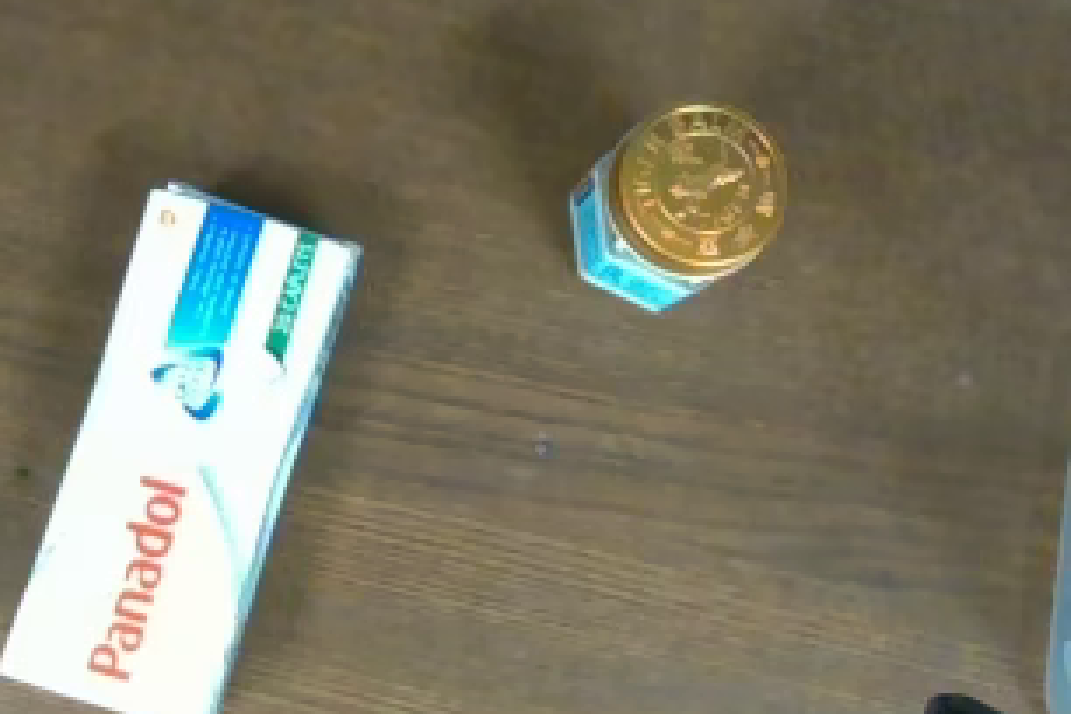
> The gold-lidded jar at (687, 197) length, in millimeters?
It measures roughly 54mm.
